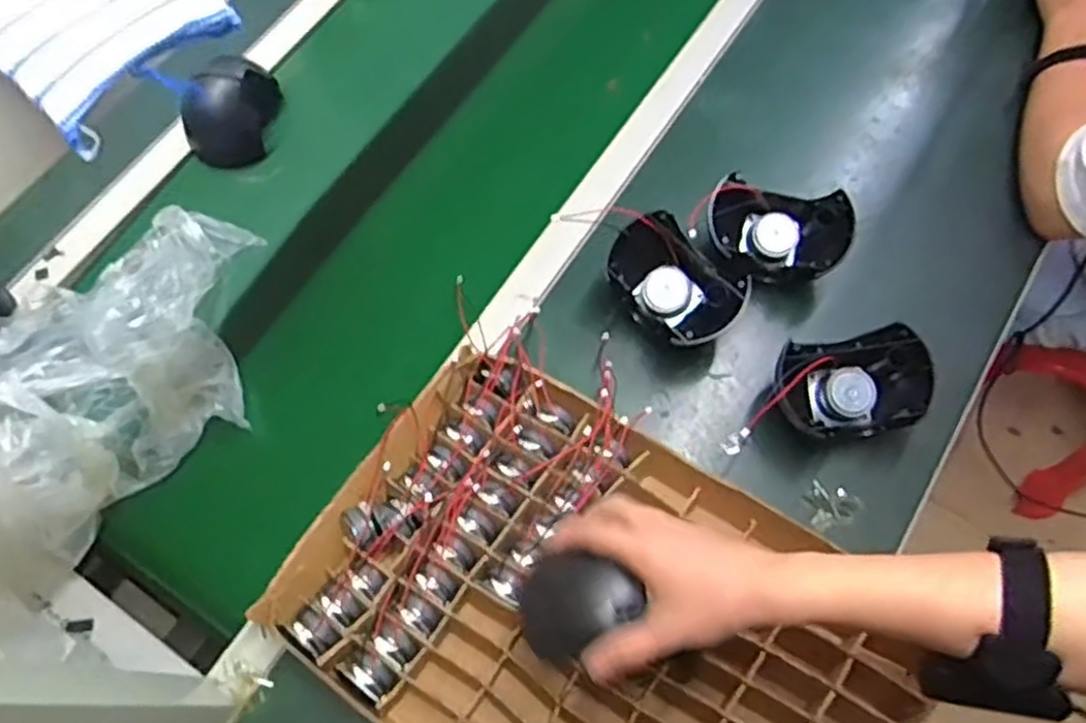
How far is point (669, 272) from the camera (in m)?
0.680
